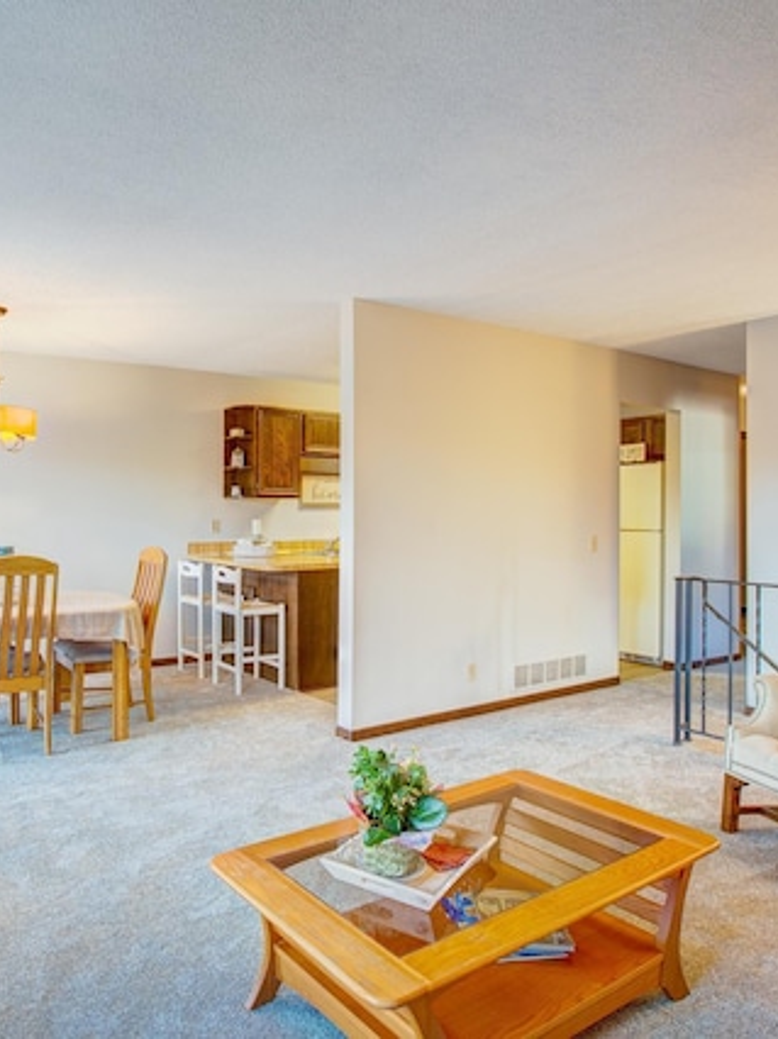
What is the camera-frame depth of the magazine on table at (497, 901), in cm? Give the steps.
Edge pixels: (441, 903), (575, 949)
Physical size parallel to the image plane ≈ 34.3 cm
Size in the image = √((575 - 441)² + (949 - 903)²) = 142 px
Focal length ≈ 770 px
Distance = focal length · physical size / size in the image = 770 · 34.3 / 142 = 186.0 cm
